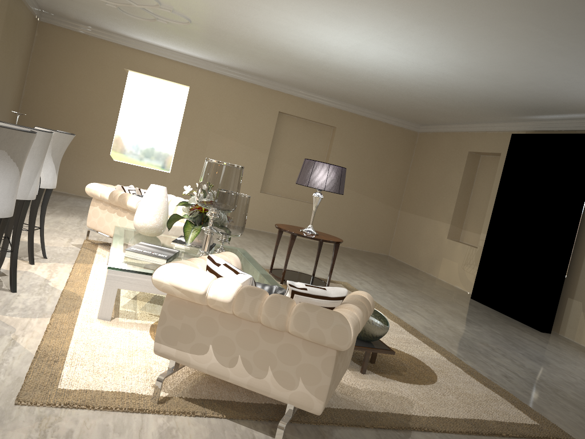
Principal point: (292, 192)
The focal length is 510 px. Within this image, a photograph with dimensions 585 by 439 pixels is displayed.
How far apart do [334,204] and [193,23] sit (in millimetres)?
4077

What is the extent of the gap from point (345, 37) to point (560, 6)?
6.70ft

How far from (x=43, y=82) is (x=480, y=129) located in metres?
6.20

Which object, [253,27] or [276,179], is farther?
[276,179]

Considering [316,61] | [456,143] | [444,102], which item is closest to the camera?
[316,61]

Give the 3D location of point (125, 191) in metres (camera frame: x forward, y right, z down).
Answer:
(4.38, -1.45, -0.01)

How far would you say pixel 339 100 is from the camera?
8274 mm

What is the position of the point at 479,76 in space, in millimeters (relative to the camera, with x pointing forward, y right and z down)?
(4958, 1834, -1131)

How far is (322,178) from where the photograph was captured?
15.2 ft

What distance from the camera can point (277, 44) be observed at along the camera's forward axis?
18.3ft

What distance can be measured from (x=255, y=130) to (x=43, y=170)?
188 inches

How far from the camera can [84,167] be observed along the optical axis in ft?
24.0

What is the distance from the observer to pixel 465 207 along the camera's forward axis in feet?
24.9

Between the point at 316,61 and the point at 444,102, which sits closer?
the point at 316,61

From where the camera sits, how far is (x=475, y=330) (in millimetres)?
4669

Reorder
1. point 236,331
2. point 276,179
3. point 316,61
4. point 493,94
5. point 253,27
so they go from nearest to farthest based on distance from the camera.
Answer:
point 236,331 < point 253,27 < point 493,94 < point 316,61 < point 276,179

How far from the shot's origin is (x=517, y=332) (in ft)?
16.5

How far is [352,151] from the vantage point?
856cm

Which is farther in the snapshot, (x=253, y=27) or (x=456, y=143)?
(x=456, y=143)

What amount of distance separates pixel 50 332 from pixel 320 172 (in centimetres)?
276

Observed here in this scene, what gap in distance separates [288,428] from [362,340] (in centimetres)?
99

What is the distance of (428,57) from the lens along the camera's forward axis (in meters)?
4.72

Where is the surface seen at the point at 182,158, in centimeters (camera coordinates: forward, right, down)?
(771, -168, -52)
